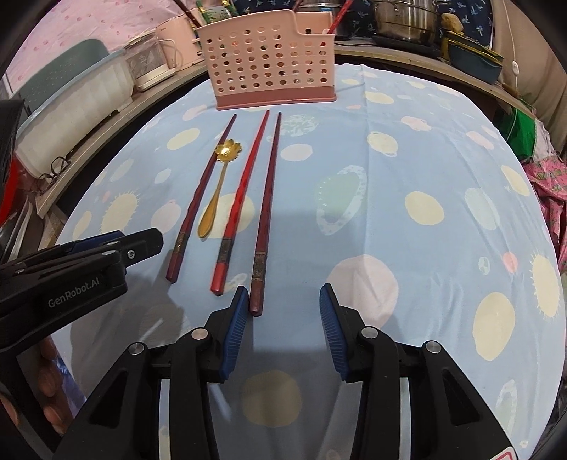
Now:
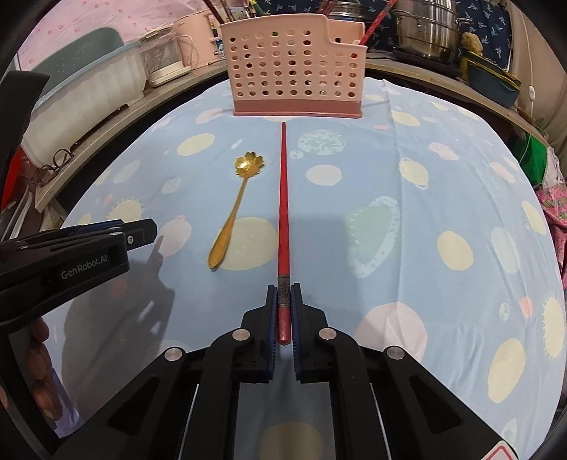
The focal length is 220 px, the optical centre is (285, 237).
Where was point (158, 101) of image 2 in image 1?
[147, 103]
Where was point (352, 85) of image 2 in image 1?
[324, 71]
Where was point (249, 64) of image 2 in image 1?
[226, 62]
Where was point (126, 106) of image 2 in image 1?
[116, 112]
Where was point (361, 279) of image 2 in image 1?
[328, 236]
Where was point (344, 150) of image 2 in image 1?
[316, 130]
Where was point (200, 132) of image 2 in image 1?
[187, 128]
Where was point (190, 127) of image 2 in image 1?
[177, 124]
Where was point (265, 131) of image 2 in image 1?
[244, 121]
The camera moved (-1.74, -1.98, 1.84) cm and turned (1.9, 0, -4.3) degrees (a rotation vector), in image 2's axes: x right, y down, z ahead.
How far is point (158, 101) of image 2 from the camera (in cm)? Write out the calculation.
Same point in image 1: (147, 103)
Lens distortion: too large to triangulate
Depth ~ 36.3 cm
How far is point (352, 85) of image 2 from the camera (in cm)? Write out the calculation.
Same point in image 1: (324, 71)
Lens distortion: too large to triangulate
Depth ~ 22.7 cm
